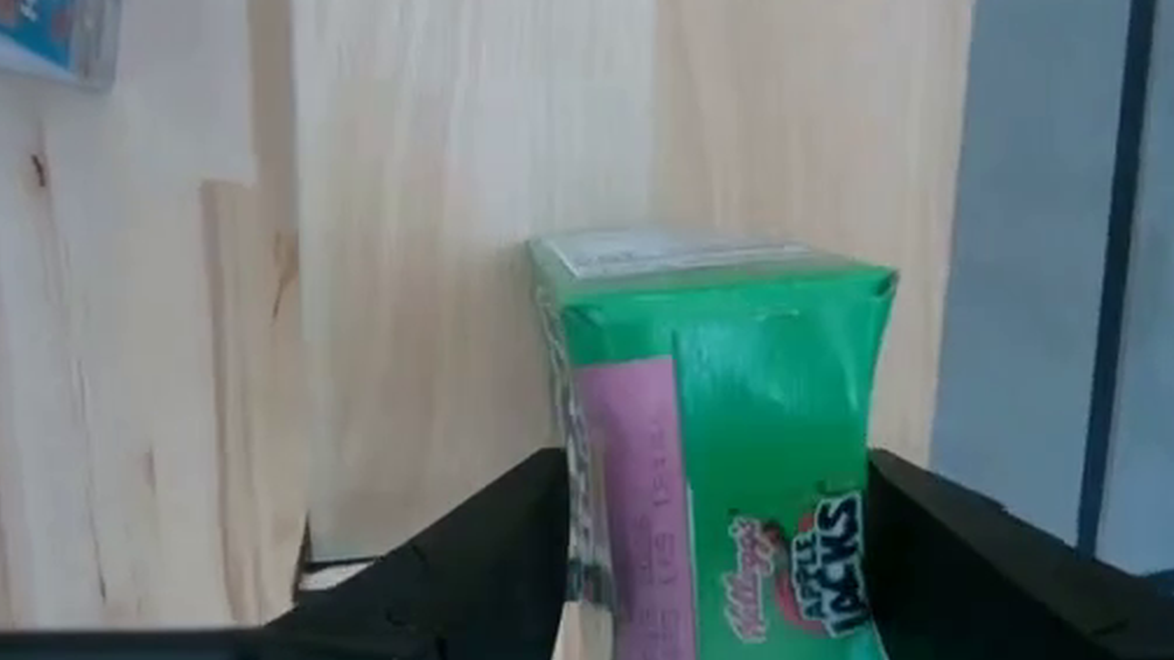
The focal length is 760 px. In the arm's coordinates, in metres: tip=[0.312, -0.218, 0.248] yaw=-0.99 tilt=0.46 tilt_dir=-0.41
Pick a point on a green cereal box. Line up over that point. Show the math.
Green cereal box: pixel (715, 330)
Where the gripper would land: (717, 482)
Error right in the image ≈ -0.011 m
Error up in the image ≈ 0.024 m
Image right, in the arm's axes = (cos(yaw), sin(yaw)) = (cos(-0.99), sin(-0.99)) = (0.549, -0.836)
Image up, in the arm's axes = (-sin(yaw), cos(yaw)) = (0.836, 0.549)
Move = error right * image right + error up * image up = -0.011 * (0.549, -0.836) + 0.024 * (0.836, 0.549) = (0.014, 0.022) m
New position = tip + move = (0.312, -0.218) + (0.014, 0.022) = (0.326, -0.196) m
Length of the move = sqrt(0.014^2 + 0.022^2) = 0.026 m
Lined up before the move (within 0.02 m)? 0.026 >= 0.02, so no
